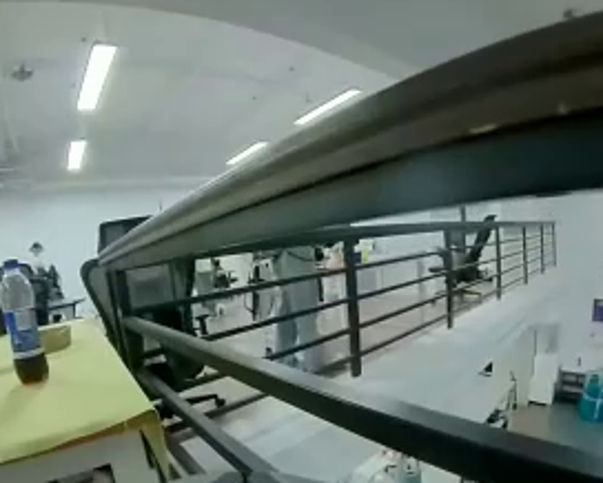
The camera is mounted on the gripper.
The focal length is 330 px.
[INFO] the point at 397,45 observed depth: 2.38 m.
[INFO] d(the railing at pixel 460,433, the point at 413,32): 2.92 m.
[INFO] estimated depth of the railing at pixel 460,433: 0.19 m.
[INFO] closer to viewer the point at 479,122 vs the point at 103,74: The point at 479,122.
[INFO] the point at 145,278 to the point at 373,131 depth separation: 1.10 m.
